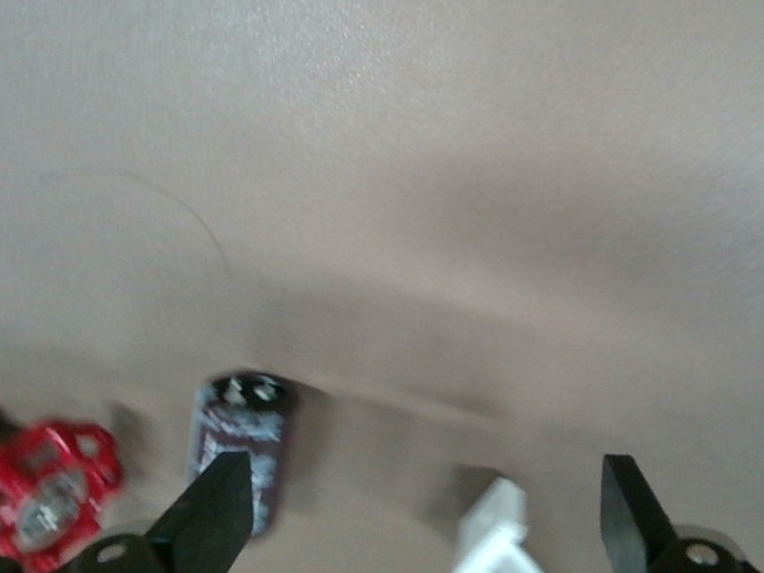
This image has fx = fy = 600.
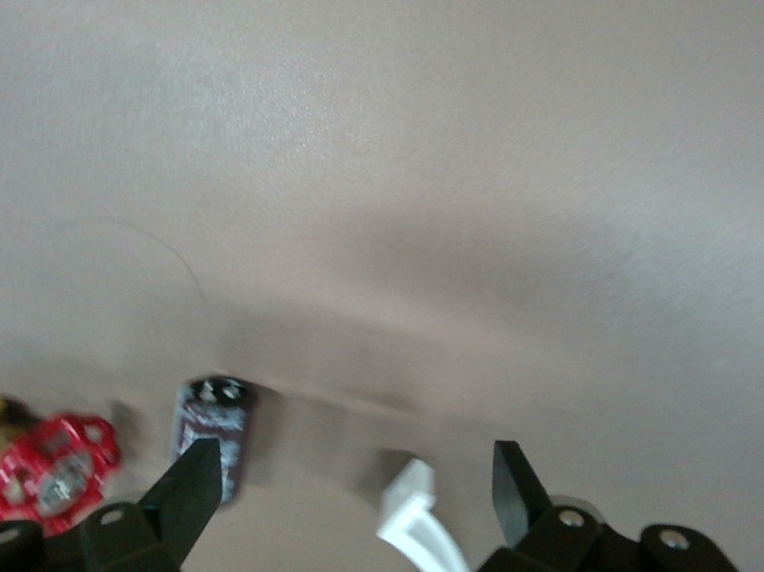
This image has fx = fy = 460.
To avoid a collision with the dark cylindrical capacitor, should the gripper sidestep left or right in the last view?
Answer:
right
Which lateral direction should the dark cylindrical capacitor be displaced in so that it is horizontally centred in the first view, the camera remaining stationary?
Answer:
right
